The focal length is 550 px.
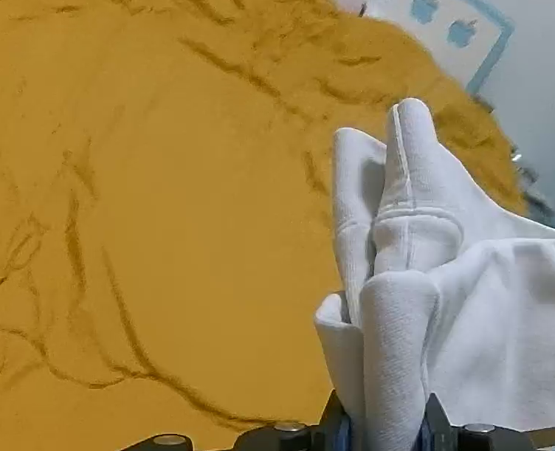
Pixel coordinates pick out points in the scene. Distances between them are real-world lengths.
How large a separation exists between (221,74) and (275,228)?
0.48 metres

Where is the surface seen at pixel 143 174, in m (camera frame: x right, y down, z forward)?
(-0.144, -0.055, 0.575)

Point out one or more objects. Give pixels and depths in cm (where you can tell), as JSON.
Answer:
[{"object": "white garment", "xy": [550, 327]}, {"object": "yellow bedspread", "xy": [40, 194], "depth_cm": 46.2}]

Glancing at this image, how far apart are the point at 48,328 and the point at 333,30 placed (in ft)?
4.16

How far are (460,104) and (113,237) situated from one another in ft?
4.28

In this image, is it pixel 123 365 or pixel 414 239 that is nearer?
pixel 414 239

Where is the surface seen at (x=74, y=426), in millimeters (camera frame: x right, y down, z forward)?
(-127, 115, 300)

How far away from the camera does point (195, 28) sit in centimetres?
112.7

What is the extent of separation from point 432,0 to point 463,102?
1.737ft

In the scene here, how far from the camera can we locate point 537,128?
2.10 metres

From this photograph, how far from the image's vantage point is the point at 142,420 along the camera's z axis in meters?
0.33

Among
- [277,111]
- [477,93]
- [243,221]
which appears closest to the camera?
[243,221]

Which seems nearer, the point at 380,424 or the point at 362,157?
the point at 380,424

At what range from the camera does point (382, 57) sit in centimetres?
147.7

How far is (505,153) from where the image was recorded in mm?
1649

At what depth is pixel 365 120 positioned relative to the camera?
116.6 cm

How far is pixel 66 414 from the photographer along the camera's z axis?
0.998 feet

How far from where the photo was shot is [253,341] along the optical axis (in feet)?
1.47
